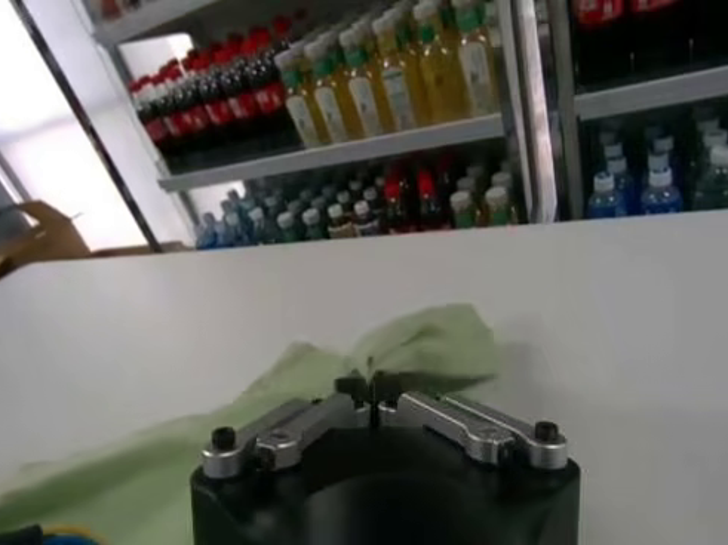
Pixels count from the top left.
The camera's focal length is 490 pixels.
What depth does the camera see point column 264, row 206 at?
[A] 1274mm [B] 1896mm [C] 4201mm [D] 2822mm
A
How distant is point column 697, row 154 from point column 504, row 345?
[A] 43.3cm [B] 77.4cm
B
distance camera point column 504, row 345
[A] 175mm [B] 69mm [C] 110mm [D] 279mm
D
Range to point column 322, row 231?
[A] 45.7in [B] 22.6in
A
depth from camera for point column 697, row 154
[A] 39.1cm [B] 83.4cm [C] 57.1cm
B
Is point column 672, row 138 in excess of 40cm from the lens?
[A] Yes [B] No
A
